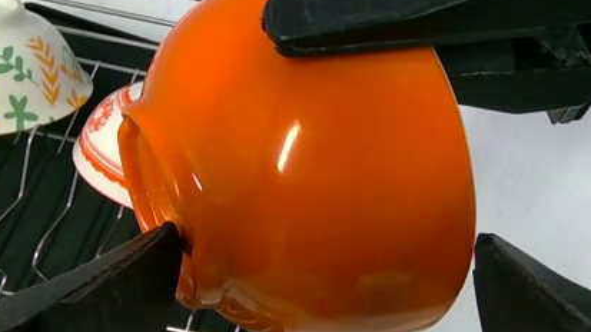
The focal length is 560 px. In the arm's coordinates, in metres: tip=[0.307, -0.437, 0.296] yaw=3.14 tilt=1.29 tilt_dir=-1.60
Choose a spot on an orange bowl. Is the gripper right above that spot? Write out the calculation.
Orange bowl: at (314, 183)
Where the gripper would land: (326, 243)
Gap right in the image ≈ -0.004 m
Gap up in the image ≈ 0.000 m
Image right, in the arm's axes = (cos(yaw), sin(yaw)) = (cos(3.14), sin(3.14)) = (-1.000, 0.002)
Image up, in the arm's axes = (-sin(yaw), cos(yaw)) = (-0.002, -1.000)
Move = gap right × image right + gap up × image up = -0.004 × (-1.000, 0.002) + 0.000 × (-0.002, -1.000) = (0.004, 0.000) m
New position = tip + move = (0.307, -0.437) + (0.004, 0.000) = (0.311, -0.437) m
Distance to move = √(0.004² + 0.000²) = 0.004 m
Lined up (within 0.02 m)? 0.004 < 0.02, so yes
